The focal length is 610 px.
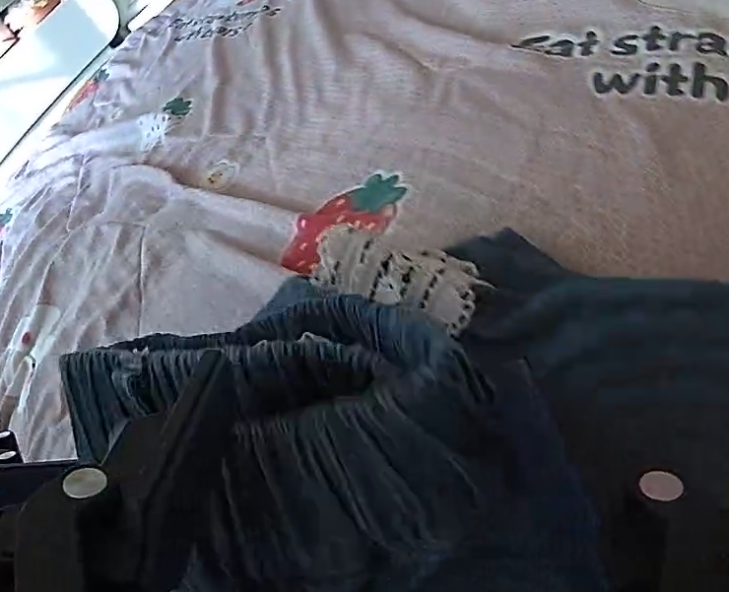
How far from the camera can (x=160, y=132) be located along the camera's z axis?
0.54m

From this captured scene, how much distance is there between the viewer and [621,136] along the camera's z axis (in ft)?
0.83

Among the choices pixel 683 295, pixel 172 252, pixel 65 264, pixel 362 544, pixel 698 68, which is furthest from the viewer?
pixel 65 264

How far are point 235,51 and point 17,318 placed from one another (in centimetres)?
33.7

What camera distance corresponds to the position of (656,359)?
16.2 cm

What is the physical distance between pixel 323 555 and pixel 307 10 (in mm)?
511

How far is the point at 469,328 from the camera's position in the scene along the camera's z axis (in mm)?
204

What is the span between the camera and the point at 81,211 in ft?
1.73

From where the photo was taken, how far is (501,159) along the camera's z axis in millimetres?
288

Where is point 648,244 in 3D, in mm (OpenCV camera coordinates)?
(110, -17, 216)

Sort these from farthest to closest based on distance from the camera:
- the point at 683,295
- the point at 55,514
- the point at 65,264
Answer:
the point at 65,264 → the point at 683,295 → the point at 55,514

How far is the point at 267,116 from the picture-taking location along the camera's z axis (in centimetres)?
44.8

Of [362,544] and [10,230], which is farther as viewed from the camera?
[10,230]

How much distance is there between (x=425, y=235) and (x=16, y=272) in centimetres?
42.1

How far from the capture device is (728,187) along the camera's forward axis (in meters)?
0.21

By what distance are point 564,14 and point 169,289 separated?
303 mm

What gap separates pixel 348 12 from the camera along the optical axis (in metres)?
0.48

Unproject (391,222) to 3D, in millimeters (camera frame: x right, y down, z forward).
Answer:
(14, -38, 308)

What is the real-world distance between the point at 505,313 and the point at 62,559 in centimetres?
16.2

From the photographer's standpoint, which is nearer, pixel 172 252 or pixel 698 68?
pixel 698 68

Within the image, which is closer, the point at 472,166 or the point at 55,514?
the point at 55,514

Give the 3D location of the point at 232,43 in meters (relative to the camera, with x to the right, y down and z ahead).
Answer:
(-0.141, -0.264, 0.589)

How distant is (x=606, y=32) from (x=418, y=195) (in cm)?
14.3
